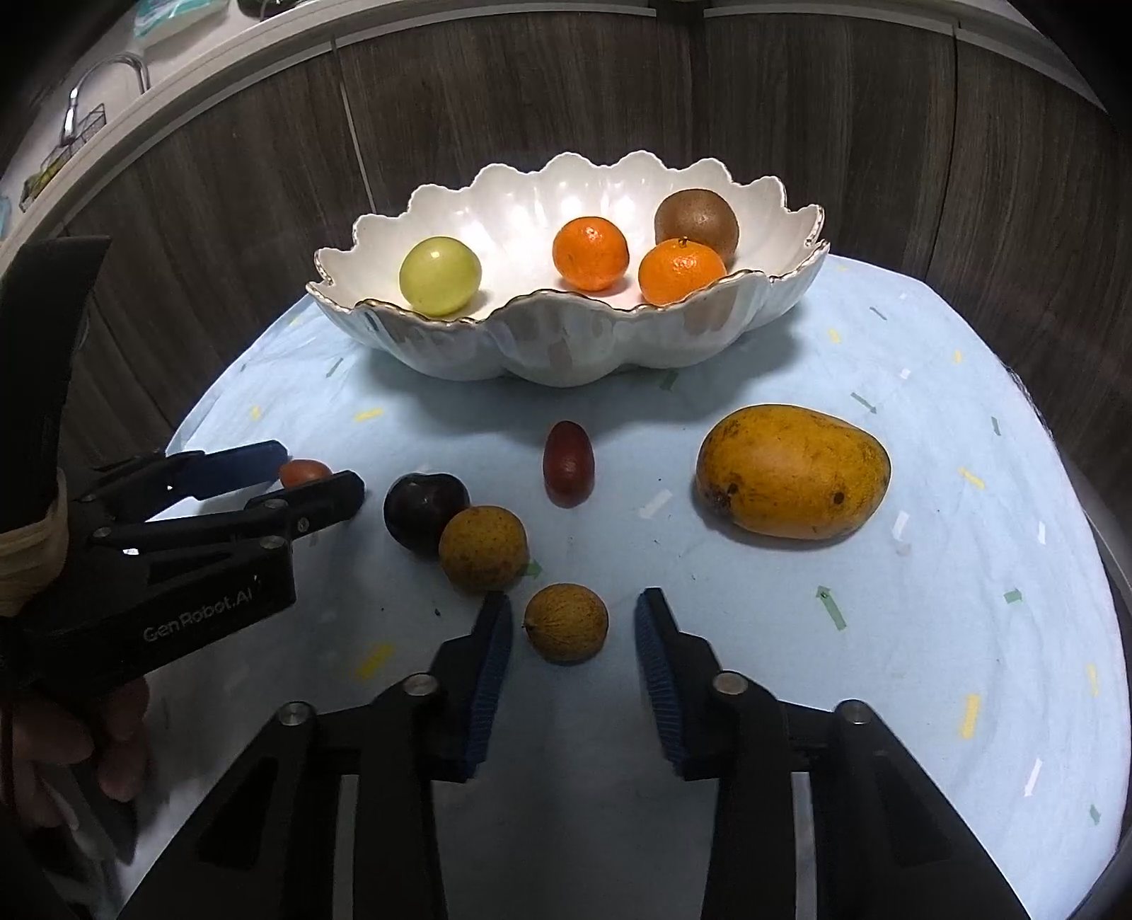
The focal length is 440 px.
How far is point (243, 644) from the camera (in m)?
0.12
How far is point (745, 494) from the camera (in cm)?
12.2
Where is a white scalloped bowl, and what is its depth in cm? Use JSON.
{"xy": [567, 354], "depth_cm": 14.0}
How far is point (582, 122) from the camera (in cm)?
40.4
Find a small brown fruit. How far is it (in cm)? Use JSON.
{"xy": [567, 623], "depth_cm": 10.9}
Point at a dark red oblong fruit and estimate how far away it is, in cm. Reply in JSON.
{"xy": [568, 462], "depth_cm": 14.9}
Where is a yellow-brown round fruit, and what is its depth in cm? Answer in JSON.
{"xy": [483, 547], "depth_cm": 12.4}
